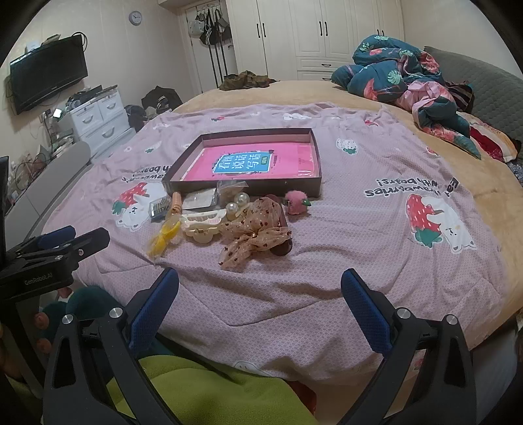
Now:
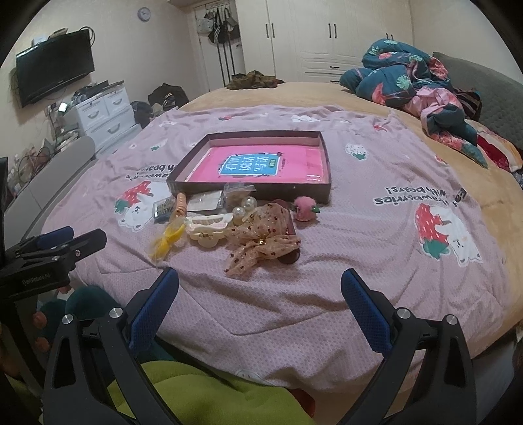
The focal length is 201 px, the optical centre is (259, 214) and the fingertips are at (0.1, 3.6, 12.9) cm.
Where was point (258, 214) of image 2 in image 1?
[251, 209]
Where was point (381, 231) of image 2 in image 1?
[373, 222]
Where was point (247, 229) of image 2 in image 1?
[240, 224]
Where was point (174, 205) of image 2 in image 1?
[170, 204]
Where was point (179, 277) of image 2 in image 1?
[178, 274]
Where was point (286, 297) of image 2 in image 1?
[279, 286]
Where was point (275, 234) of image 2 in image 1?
[267, 226]
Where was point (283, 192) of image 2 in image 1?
[274, 187]
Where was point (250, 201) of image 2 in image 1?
[242, 197]
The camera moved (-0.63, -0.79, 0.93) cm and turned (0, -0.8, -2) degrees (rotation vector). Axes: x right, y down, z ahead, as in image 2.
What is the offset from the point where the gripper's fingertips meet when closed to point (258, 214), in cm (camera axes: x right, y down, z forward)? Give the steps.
In image 1: (251, 209)
Lens distortion: small
Without the rotation = (251, 209) rotated by (0, 0.8, 2) degrees = (254, 209)
Disparity in y = 209 − 214 = -5 px, too small to triangulate
Estimated depth ≈ 27.6 cm
Right of the camera = (x − centre x) × depth / focal length = (258 − 259) × 27.6 / 201 = -0.1 cm
Down from the camera = (y − centre y) × depth / focal length = (214 − 214) × 27.6 / 201 = 0.0 cm
Offset = (right, down, depth) − fingertips = (-0.1, 0.0, 27.6) − (0.1, 3.6, 12.9) = (-0.2, -3.6, 14.7) cm
Between the fingers? no
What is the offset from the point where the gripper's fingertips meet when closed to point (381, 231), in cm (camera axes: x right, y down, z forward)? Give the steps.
In image 1: (373, 222)
Lens distortion: too large to triangulate
Estimated depth ≈ 25.8 cm
Right of the camera ≈ 18.1 cm
Down from the camera ≈ 2.5 cm
Offset = (right, down, depth) − fingertips = (18.1, 2.5, 25.8) − (0.1, 3.6, 12.9) = (18.0, -1.1, 12.9) cm
Between the fingers? no
